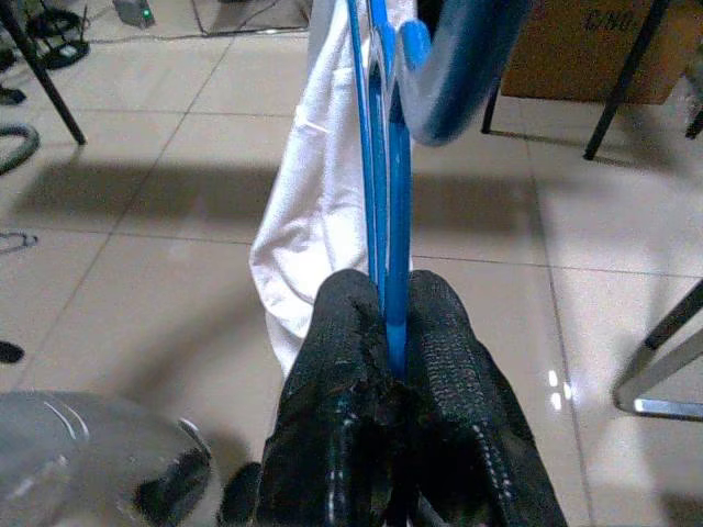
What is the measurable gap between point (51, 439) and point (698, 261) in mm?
1195

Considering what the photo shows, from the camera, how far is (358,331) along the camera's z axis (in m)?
0.068

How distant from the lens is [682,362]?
669 millimetres

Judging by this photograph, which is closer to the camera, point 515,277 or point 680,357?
point 680,357

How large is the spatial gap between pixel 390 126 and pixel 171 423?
0.489 meters

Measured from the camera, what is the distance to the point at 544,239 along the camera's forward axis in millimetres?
1052

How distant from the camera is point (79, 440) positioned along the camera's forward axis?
0.322 m

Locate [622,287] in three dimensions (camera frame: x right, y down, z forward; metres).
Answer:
(0.593, 0.055, 0.959)

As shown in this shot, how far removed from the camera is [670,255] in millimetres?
998

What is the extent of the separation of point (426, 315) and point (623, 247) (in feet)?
3.716

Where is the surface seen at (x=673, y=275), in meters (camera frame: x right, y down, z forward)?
(0.711, 0.029, 0.967)

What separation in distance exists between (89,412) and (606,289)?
3.206 ft

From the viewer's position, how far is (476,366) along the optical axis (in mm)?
66

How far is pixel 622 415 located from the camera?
0.803 meters

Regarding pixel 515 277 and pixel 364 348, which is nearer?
pixel 364 348

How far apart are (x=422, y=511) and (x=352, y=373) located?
2.3 centimetres

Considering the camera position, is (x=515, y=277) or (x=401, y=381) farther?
(x=515, y=277)

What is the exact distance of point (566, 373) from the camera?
857mm

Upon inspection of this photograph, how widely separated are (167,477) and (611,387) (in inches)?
30.80

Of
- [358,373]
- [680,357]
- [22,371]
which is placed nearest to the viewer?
[358,373]

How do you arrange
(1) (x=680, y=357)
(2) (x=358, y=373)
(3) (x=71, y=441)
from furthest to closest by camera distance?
1. (1) (x=680, y=357)
2. (3) (x=71, y=441)
3. (2) (x=358, y=373)

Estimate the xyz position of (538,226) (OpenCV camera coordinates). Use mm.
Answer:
(461, -84, 1077)

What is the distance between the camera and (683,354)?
65.7 cm
